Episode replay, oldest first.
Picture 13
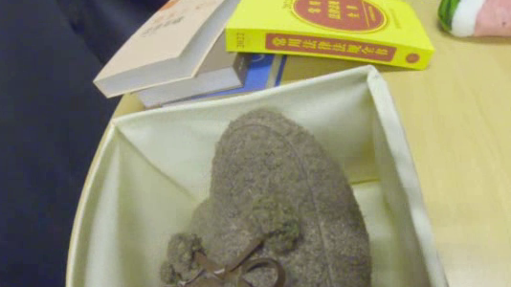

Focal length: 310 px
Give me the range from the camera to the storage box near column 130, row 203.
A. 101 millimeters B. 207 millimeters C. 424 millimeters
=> B.
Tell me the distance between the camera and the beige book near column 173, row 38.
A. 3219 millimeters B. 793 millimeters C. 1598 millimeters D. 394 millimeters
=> D.
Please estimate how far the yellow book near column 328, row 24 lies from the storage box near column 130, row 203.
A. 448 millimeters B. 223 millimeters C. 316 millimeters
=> C.
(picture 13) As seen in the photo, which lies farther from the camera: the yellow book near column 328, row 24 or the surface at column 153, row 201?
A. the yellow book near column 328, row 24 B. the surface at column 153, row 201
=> A.
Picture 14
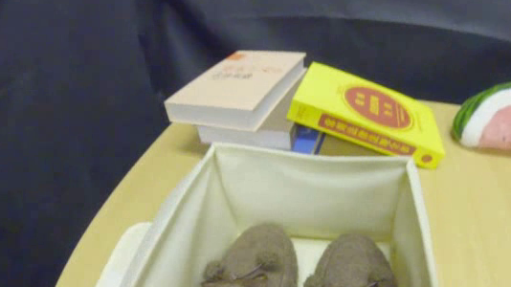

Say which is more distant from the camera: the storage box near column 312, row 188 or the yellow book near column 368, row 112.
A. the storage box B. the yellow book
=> B.
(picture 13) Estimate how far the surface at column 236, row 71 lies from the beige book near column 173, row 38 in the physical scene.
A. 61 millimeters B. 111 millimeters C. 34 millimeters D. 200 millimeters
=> B.
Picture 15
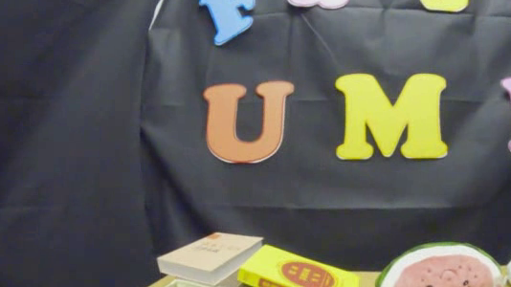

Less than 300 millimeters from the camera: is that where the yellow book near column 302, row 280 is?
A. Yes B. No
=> B.
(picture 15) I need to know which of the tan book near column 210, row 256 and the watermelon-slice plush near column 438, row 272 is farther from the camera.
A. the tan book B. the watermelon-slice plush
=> A.
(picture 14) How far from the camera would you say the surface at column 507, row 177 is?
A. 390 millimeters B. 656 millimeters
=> A.
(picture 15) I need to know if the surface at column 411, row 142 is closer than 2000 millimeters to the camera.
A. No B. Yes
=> B.
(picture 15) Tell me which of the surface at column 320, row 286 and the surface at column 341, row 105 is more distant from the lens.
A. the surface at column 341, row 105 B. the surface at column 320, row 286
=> A.
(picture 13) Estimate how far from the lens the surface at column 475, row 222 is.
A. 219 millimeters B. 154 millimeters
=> A.
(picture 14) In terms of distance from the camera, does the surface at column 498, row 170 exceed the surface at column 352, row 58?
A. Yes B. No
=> B.
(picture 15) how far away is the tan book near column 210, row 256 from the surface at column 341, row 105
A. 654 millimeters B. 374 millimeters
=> A.
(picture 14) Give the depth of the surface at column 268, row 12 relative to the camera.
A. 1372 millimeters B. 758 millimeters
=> B.
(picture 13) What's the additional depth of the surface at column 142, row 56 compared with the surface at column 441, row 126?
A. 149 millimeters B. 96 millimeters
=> B.
